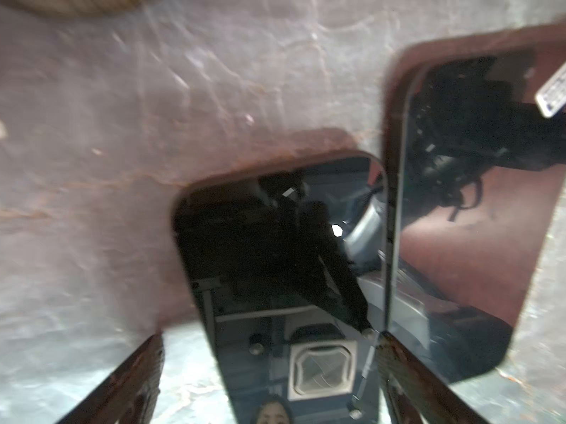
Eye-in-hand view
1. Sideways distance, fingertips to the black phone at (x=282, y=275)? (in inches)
right by 0.2 in
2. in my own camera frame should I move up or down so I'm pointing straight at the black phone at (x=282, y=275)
up
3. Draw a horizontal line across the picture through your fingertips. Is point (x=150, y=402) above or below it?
below
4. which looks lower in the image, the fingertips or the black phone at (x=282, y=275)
the fingertips
